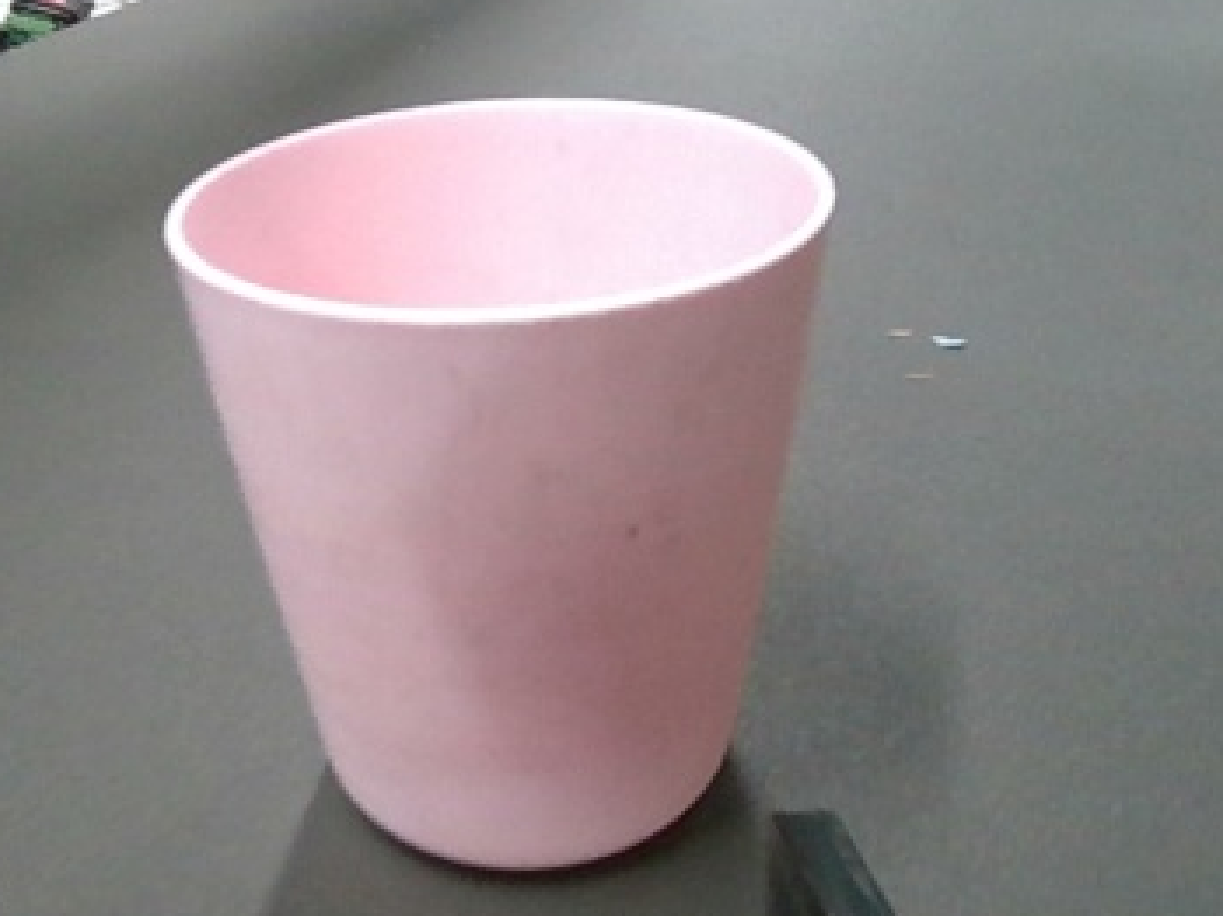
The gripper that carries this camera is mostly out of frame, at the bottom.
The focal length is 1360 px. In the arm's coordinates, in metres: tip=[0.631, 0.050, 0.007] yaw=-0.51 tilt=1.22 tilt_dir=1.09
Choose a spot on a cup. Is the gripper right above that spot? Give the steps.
Cup: at (501, 330)
Where the gripper would land: (383, 908)
Gap right in the image: about 0.020 m
Gap up in the image: about -0.007 m (measured in the arm's xy plane; from this camera angle, the point appears above the landing spot)
Image right, in the arm's axes = (cos(yaw), sin(yaw)) = (cos(-0.51), sin(-0.51)) = (0.873, -0.488)
Image up, in the arm's axes = (-sin(yaw), cos(yaw)) = (0.488, 0.873)
Move = gap right * image right + gap up * image up = 0.020 * (0.873, -0.488) + (-0.007) * (0.488, 0.873) = (0.014, -0.016) m
New position = tip + move = (0.631, 0.050) + (0.014, -0.016) = (0.645, 0.034) m
Length of the move = sqrt(0.014^2 + (-0.016)^2) = 0.021 m
Lined up (within 0.02 m)? 0.021 >= 0.02, so no
